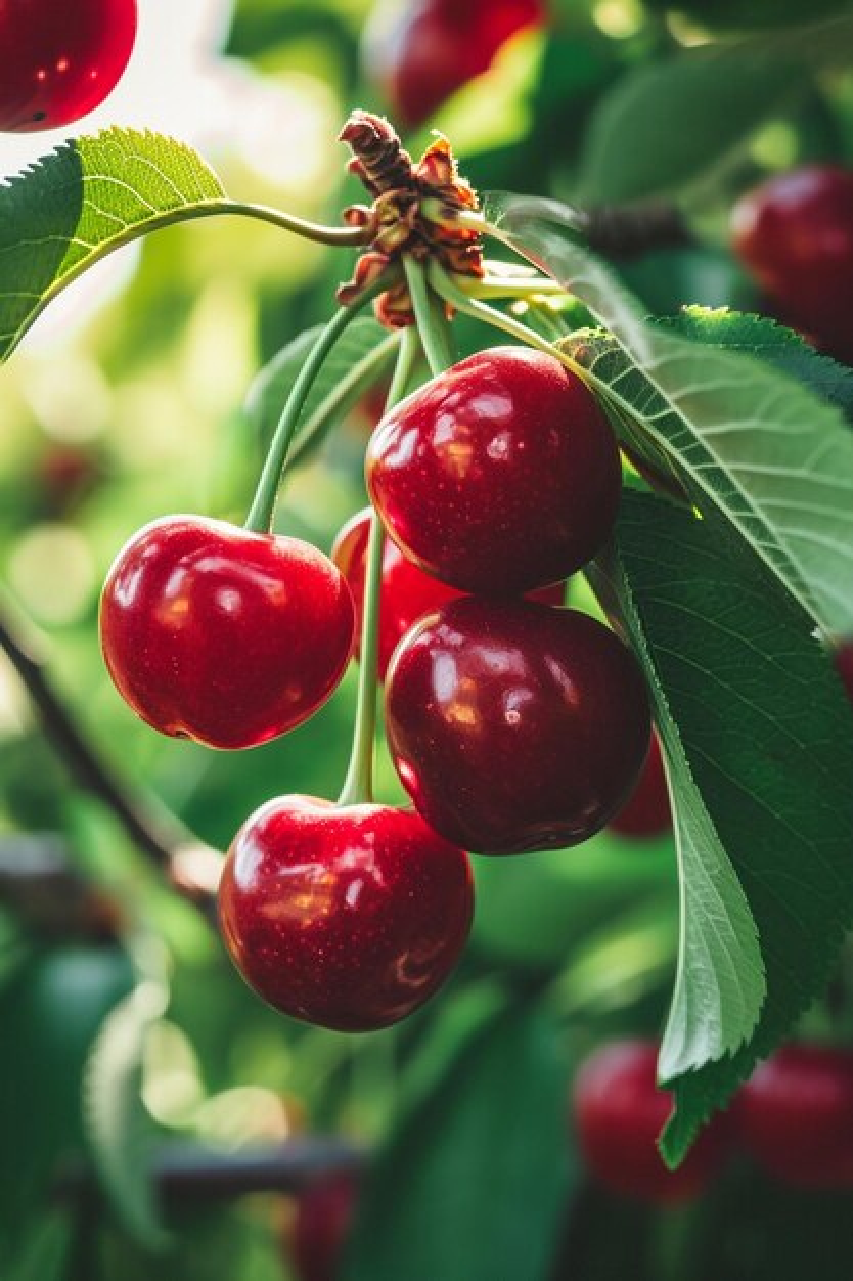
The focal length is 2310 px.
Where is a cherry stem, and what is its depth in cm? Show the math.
Pixel: (371, 616)
Opposite edges: (354, 801), (403, 330)
Size in pixels = sqrt((403 - 354)^2 + (801 - 330)^2) = 474 px
True size ≈ 4.6 cm
Distance from the camera = focal length * true size / size in pixels = 2310 * 4.6 / 474 = 22.4 cm
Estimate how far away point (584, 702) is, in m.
0.20
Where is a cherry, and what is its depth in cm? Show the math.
Pixel: (516, 723)
Opposite edges: (391, 664), (635, 780)
Size in pixels = sqrt((635 - 391)^2 + (780 - 664)^2) = 270 px
True size ≈ 2.4 cm
Distance from the camera = focal length * true size / size in pixels = 2310 * 2.4 / 270 = 20.5 cm
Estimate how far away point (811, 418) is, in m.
0.17
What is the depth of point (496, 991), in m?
0.39
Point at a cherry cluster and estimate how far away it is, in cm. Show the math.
Pixel: (451, 680)
Opposite edges: (279, 1005), (530, 355)
Size in pixels = sqrt((530 - 279)^2 + (1005 - 355)^2) = 697 px
True size ≈ 6.2 cm
Distance from the camera = focal length * true size / size in pixels = 2310 * 6.2 / 697 = 20.5 cm
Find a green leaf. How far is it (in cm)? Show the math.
Pixel: (125, 1114)
Opposite edges: (121, 1003), (140, 1243)
Size in pixels = sqrt((140 - 121)^2 + (1243 - 1003)^2) = 241 px
True size ≈ 3.3 cm
Distance from the camera = focal length * true size / size in pixels = 2310 * 3.3 / 241 = 31.6 cm
